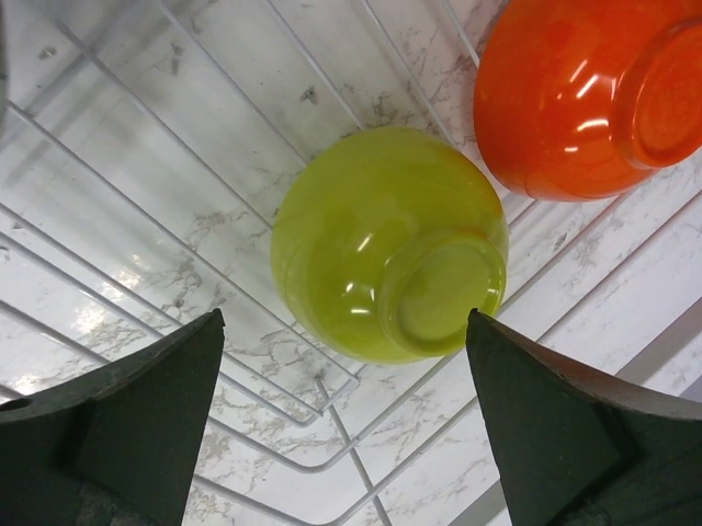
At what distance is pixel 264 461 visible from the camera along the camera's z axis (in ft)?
0.914

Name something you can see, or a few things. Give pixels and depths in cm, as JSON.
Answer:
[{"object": "lime bowl", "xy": [389, 247], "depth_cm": 15.4}, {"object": "orange bowl", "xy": [581, 99], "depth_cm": 16.6}]

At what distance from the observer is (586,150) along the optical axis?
6.87 inches

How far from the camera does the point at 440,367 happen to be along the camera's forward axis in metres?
0.296

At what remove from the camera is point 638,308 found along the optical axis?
1.127 feet

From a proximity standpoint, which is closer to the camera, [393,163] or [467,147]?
[393,163]

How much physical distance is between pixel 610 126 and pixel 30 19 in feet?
0.720

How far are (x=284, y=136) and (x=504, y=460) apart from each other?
0.518ft

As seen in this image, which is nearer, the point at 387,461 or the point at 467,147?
the point at 467,147

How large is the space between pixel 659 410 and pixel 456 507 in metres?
0.366

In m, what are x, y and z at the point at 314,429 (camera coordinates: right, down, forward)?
(-0.023, 0.108, 0.281)

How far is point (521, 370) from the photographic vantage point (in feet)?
0.335

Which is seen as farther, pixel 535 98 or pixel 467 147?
pixel 467 147

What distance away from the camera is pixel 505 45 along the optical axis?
182mm

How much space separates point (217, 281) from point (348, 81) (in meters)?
0.116

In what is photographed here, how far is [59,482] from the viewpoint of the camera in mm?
66

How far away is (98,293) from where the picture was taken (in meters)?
0.201

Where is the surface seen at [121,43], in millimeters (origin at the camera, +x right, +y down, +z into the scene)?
(-89, -86, 165)
